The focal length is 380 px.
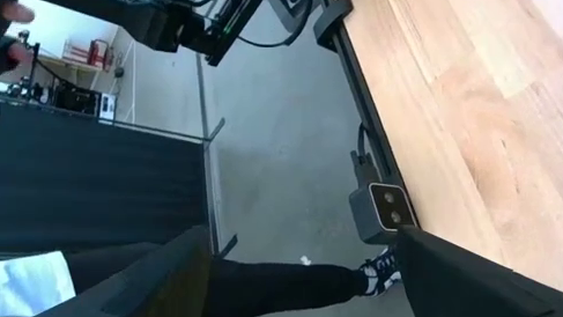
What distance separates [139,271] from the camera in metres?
0.07

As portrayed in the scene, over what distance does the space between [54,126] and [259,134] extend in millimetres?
1061

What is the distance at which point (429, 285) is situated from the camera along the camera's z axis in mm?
87

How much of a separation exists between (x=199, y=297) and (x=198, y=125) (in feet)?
8.79

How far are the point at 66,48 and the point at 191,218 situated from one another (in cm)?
421.1

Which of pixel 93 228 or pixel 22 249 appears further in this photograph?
pixel 93 228

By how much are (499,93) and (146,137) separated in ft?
7.12

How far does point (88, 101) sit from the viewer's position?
15.995 ft

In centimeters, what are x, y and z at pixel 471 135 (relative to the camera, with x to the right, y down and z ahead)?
(15.0, -1.8, 30.2)

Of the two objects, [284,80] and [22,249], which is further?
[284,80]

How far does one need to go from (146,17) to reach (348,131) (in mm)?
1003

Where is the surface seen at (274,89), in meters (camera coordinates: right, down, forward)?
(-0.038, -0.355, 1.962)

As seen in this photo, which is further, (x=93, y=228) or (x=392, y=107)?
(x=93, y=228)

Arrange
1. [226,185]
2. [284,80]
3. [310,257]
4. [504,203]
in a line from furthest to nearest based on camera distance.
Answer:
[226,185], [284,80], [310,257], [504,203]

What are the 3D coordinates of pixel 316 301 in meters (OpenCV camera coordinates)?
(0.092, 0.384, 0.993)

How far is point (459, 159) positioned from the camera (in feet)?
1.00

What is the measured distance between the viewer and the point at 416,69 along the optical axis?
13.95 inches

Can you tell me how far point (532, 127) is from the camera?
0.27m

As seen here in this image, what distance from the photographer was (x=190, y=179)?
2258 millimetres

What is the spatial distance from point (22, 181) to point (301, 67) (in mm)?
1393

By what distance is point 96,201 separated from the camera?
6.011 feet

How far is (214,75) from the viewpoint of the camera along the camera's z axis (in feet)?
8.62

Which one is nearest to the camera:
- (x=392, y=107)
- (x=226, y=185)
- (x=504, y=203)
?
(x=504, y=203)
